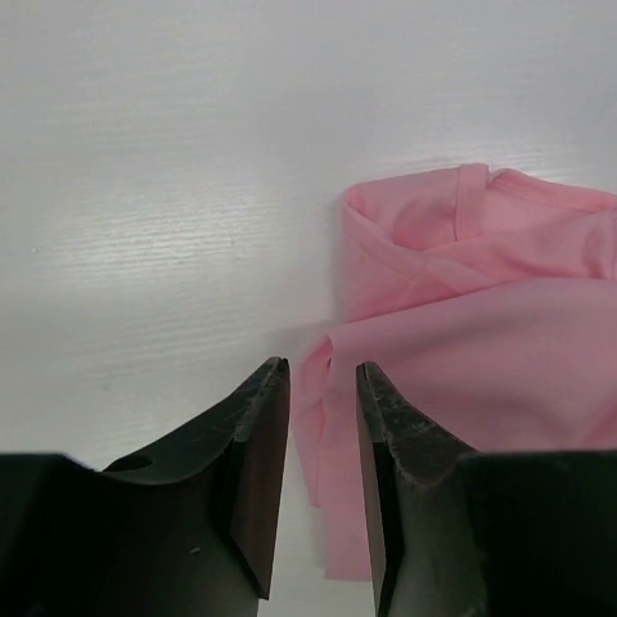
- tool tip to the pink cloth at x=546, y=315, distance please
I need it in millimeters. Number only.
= 147
